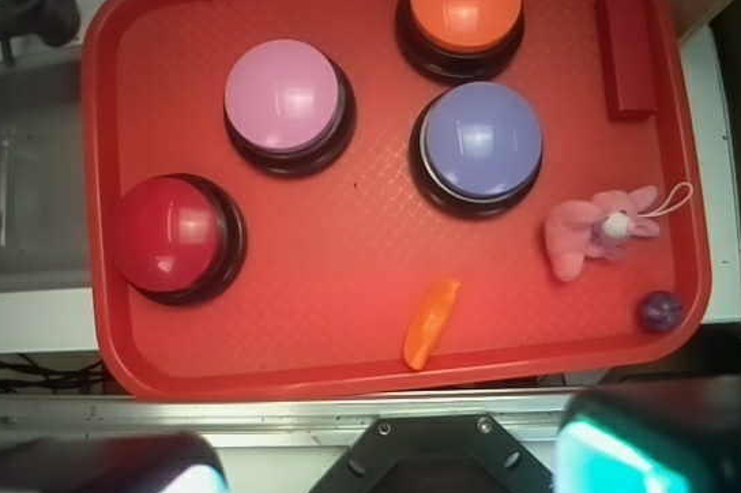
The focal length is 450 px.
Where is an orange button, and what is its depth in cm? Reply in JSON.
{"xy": [461, 11], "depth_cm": 26.8}
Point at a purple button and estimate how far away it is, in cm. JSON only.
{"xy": [480, 142], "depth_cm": 26.5}
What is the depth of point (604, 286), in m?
0.30
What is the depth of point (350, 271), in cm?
29.7
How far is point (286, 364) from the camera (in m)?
0.29
